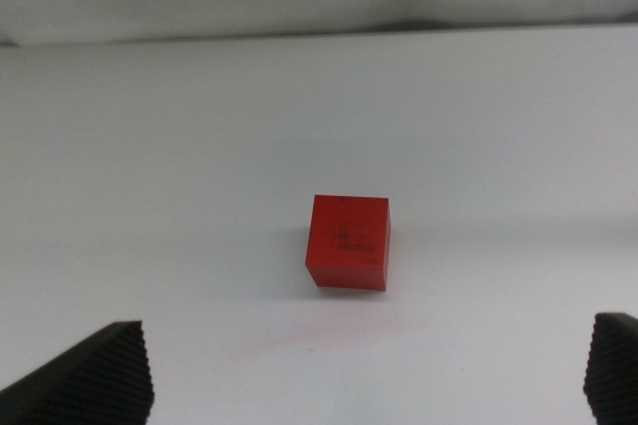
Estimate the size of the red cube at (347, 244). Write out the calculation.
Real span ≈ 6.5 cm
Edge pixels: (345, 286), (351, 197)
Apparent span = √((351 − 345)² + (286 − 197)²) = 89 px
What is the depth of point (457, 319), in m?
0.374
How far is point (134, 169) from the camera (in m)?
0.459
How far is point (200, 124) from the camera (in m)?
0.475
